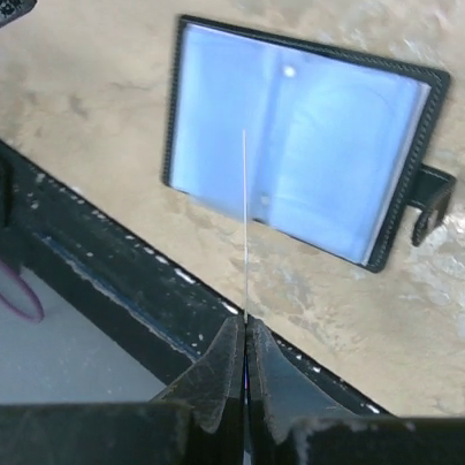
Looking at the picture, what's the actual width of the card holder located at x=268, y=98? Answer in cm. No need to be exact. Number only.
10
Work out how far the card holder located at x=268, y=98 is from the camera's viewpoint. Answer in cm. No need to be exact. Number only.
24
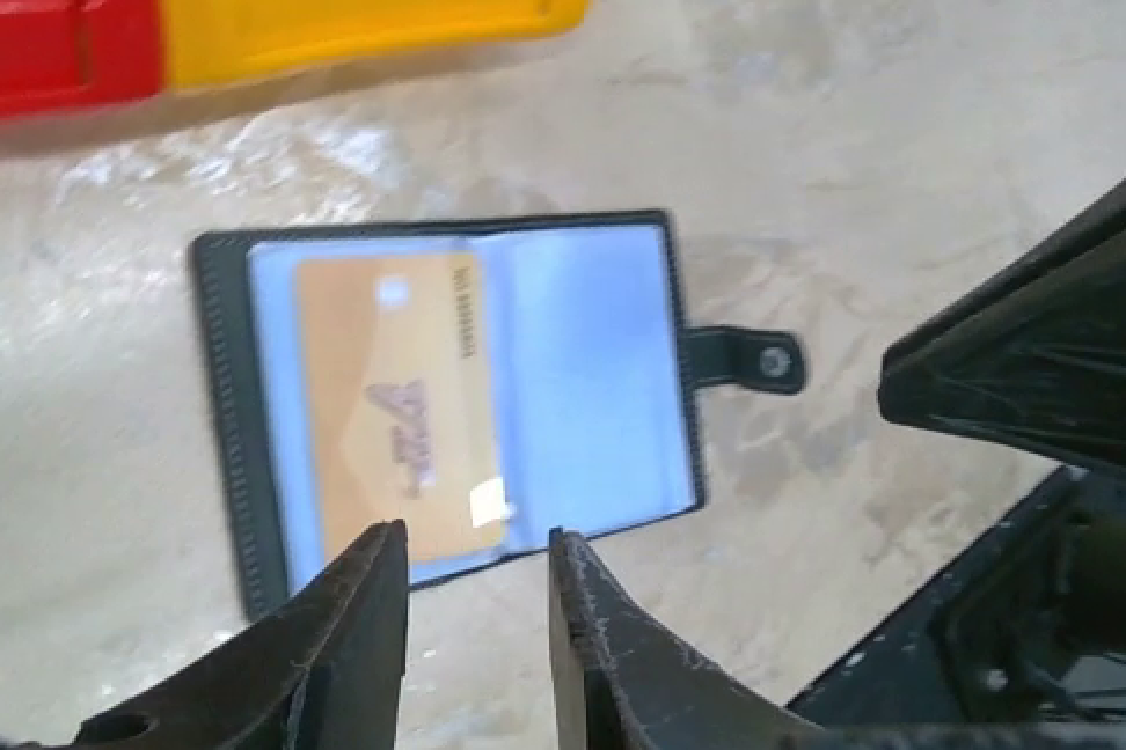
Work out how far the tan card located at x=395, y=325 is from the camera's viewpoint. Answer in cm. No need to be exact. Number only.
25
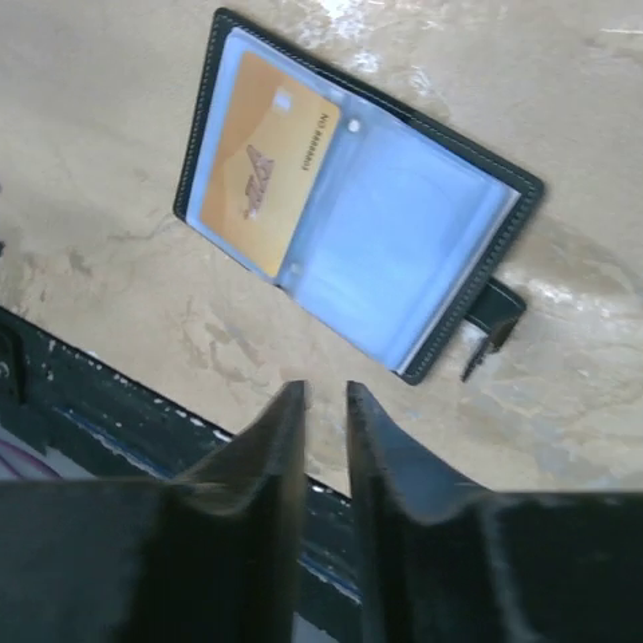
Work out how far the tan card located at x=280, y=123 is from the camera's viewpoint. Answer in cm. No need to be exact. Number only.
22
